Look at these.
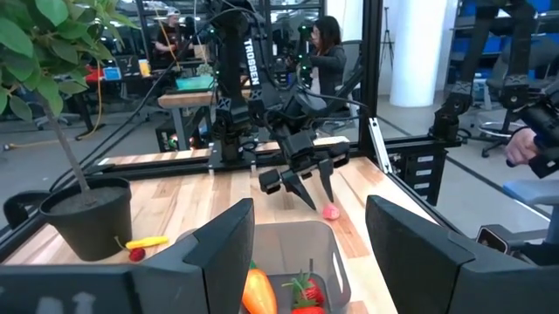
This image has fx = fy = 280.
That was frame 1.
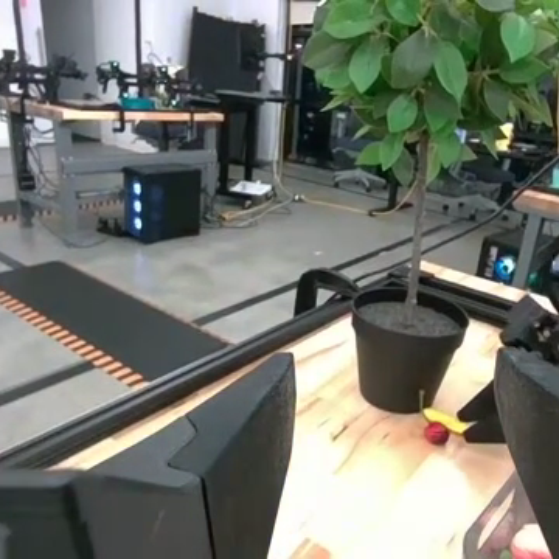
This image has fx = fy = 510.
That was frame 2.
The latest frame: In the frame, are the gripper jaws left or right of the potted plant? left
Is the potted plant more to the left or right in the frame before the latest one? left
